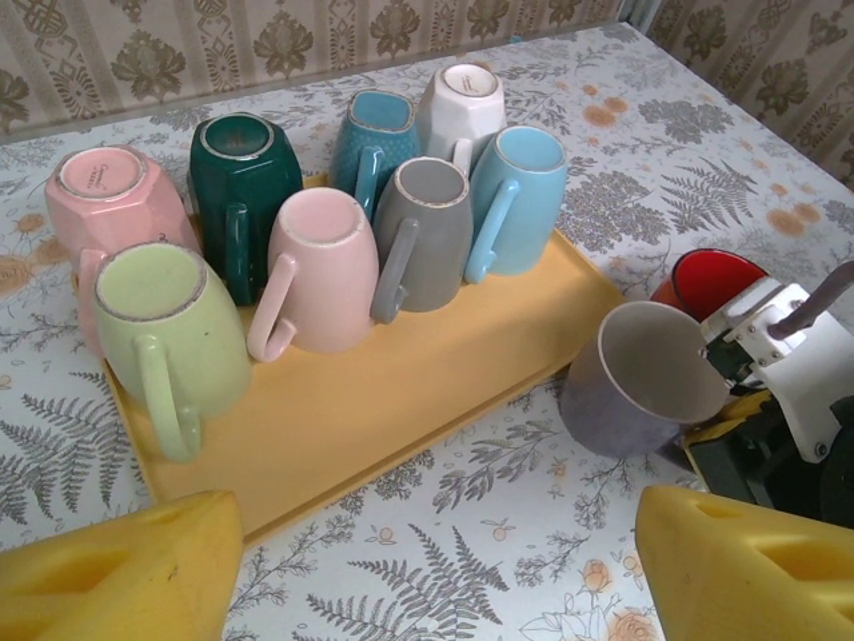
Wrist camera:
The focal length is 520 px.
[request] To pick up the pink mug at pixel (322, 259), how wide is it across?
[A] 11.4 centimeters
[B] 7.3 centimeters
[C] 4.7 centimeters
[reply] B
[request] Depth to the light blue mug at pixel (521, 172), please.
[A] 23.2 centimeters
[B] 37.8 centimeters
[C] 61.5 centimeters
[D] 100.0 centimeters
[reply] B
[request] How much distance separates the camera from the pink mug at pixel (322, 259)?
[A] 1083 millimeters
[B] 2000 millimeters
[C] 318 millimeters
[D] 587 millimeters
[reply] C
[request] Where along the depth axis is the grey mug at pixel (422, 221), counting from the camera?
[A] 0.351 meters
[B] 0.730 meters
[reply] A
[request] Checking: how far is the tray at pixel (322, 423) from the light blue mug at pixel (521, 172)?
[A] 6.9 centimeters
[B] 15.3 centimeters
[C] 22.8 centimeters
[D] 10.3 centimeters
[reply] C
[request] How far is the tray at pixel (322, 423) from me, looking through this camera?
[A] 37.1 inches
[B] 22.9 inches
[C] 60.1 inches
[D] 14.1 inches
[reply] D
